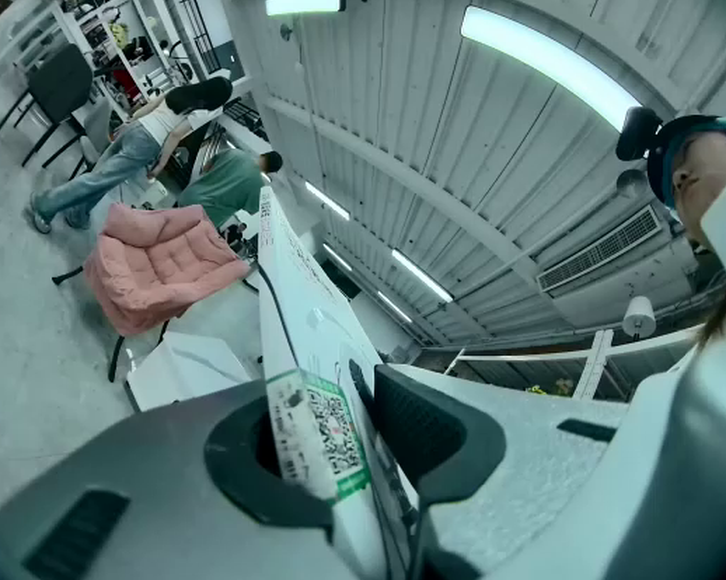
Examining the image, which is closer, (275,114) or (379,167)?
(379,167)

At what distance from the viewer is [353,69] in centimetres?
157.1

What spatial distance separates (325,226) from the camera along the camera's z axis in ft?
18.02

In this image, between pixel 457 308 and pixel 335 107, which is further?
pixel 457 308

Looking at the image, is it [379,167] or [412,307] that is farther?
[412,307]

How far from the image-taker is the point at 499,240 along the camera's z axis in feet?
6.80

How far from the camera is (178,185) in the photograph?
3.88 m

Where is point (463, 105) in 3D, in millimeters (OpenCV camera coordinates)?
(883, -1531, 1315)

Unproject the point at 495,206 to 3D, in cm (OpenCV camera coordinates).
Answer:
(139.3, -83.4, 191.0)

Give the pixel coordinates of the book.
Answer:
[314,390]

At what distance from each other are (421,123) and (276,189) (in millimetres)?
4497

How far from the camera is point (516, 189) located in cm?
160.4

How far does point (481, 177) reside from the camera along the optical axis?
177.0 centimetres

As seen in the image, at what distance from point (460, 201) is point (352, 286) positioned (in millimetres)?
3648

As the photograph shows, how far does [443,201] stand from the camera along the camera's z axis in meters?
2.22

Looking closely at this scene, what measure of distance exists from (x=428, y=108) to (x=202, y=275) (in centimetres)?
235.3

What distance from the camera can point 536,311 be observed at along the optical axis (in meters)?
2.52

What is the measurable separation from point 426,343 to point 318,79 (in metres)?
6.03
